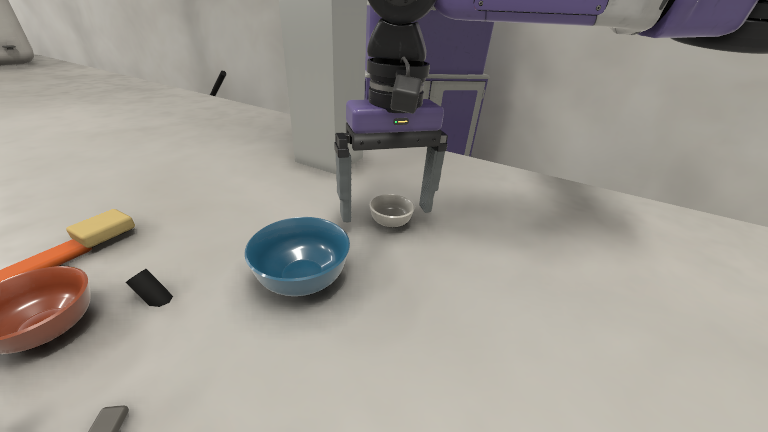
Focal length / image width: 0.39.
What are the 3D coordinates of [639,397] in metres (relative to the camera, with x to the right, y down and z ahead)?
(0.221, 0.157, 0.271)

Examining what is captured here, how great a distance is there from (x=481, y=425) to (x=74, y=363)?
34.2 cm

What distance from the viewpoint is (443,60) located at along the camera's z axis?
1141mm

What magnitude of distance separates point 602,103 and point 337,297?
1370 millimetres

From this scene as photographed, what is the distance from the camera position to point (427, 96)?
3.888 ft

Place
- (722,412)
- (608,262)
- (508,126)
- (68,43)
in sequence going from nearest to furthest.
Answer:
(722,412) → (608,262) → (508,126) → (68,43)

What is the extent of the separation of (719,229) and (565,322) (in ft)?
1.350

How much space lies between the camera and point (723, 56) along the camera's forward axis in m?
1.020

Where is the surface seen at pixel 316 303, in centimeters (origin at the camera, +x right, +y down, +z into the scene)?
(-7.2, 9.4, 33.5)

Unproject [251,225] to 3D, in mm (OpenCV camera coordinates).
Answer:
(-188, 14, 445)

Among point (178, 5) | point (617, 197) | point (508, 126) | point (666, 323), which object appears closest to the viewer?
point (666, 323)

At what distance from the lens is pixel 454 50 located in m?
1.133

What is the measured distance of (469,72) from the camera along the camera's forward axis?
3.919ft

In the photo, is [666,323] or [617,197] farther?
[617,197]

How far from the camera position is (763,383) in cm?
28.9

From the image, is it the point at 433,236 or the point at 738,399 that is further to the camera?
the point at 433,236

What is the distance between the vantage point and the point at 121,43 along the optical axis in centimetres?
246.5

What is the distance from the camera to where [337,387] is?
262mm

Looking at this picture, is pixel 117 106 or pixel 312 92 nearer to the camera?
pixel 312 92

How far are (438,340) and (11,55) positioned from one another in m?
1.876

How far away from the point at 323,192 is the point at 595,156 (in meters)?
1.282

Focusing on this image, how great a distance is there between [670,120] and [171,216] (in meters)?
1.573

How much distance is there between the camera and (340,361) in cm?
28.2
